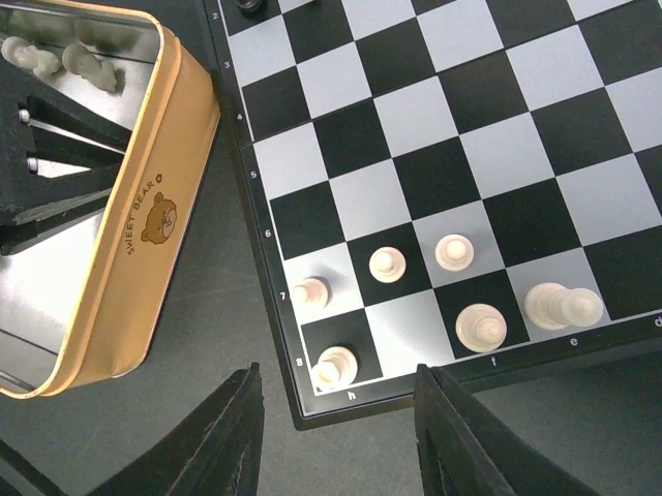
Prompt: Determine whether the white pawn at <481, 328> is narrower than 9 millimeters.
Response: nope

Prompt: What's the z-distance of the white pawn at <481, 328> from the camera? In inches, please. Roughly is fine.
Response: 6 inches

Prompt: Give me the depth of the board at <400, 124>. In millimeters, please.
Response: 191 millimeters

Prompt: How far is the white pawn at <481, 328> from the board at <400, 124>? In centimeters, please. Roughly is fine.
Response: 10 centimeters

